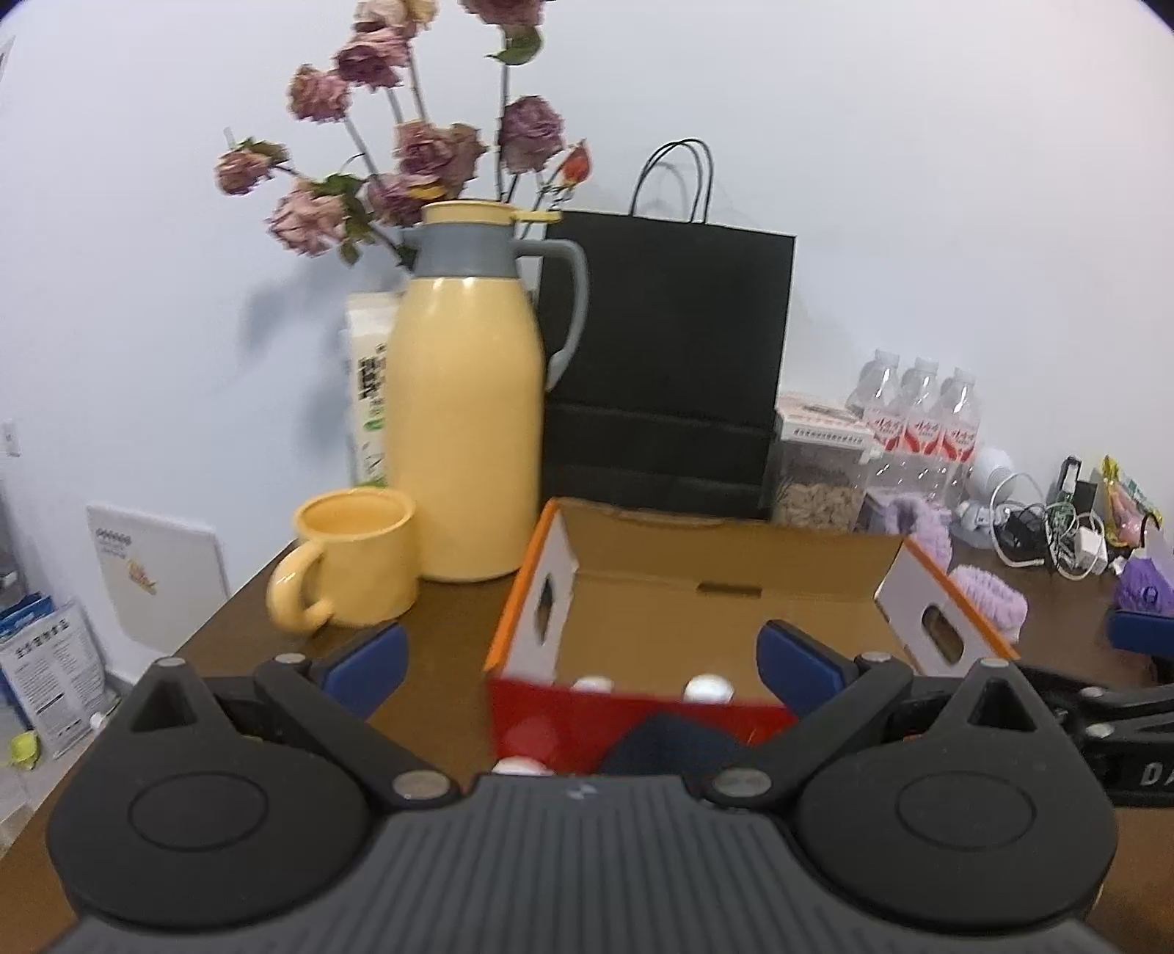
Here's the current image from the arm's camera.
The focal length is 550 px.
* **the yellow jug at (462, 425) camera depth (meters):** 0.415
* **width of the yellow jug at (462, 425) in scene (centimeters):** 13.1
